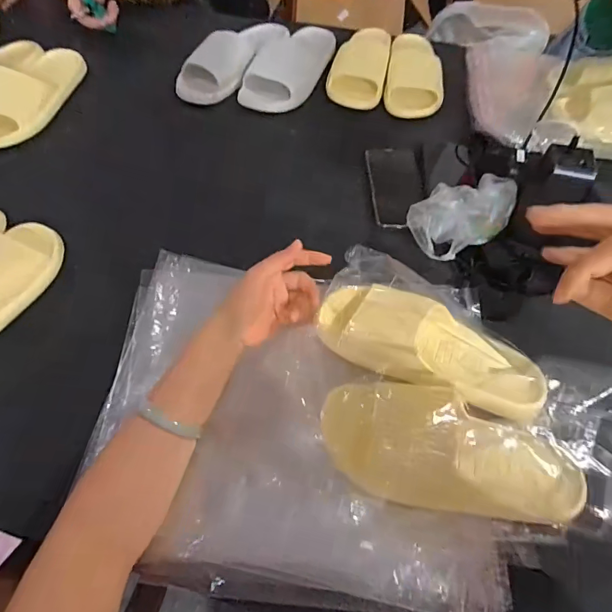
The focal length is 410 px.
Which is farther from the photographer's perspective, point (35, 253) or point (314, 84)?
point (314, 84)

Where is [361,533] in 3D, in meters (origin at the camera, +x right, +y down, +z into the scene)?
(0.050, 0.205, 0.366)

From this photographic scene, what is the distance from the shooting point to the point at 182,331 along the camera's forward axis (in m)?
0.460

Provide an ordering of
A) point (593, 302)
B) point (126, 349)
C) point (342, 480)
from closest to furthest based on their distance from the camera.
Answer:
point (593, 302) < point (342, 480) < point (126, 349)

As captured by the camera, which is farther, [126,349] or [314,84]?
[314,84]

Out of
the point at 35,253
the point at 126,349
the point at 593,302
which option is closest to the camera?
the point at 593,302

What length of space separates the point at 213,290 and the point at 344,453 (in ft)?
0.798

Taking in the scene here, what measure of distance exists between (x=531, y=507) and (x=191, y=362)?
1.116ft

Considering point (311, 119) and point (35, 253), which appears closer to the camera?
point (35, 253)

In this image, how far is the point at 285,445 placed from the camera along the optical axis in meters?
0.394

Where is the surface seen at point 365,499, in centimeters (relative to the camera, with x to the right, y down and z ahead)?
(5.4, 17.7, 37.2)

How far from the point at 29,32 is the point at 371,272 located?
100.2 centimetres

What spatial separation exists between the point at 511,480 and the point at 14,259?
602 millimetres

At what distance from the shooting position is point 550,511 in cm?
37.1

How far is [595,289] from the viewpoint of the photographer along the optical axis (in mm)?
240

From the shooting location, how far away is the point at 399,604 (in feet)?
1.101

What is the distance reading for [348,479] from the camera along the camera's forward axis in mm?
381

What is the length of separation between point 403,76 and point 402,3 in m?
1.671

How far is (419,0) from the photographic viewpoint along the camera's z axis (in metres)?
2.273

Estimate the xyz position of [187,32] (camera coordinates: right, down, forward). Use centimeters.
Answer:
(-30.0, -69.3, 103.0)

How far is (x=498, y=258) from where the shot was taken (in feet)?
1.680

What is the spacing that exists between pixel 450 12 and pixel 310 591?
112.39 inches

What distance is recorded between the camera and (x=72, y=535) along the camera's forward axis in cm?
31.2
